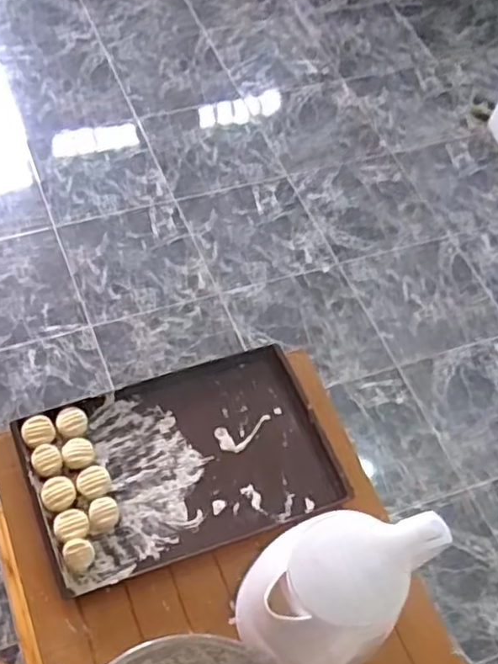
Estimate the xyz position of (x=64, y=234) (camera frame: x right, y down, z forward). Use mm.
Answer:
(-567, -269, 1970)

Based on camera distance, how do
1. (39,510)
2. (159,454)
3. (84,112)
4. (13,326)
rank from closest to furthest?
1. (39,510)
2. (159,454)
3. (13,326)
4. (84,112)

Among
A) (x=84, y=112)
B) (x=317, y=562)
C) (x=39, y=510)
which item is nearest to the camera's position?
(x=317, y=562)

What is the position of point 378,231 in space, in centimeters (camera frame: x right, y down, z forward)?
(38.6, -27.6, 213.6)

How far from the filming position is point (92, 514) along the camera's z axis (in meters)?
0.70

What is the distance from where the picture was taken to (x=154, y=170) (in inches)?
84.45

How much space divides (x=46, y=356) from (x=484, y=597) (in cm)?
126.7

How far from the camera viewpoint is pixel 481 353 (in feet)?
6.20

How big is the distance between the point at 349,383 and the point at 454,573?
576mm

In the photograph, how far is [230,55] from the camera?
8.362 ft

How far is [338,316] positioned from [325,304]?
55 mm

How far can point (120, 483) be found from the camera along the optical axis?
745 millimetres

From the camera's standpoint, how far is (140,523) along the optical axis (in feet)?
2.36

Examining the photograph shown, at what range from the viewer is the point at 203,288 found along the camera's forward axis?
193.3 cm

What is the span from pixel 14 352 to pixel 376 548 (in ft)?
4.56

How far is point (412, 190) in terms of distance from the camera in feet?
7.37

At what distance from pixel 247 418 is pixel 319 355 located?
102.9cm

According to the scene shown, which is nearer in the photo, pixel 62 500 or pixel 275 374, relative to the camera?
pixel 62 500

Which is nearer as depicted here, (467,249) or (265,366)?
(265,366)

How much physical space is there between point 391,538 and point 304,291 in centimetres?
144.7

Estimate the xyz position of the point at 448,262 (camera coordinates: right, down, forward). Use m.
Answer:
(0.587, -0.176, 2.080)

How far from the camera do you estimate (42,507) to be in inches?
27.62

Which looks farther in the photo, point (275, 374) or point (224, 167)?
point (224, 167)
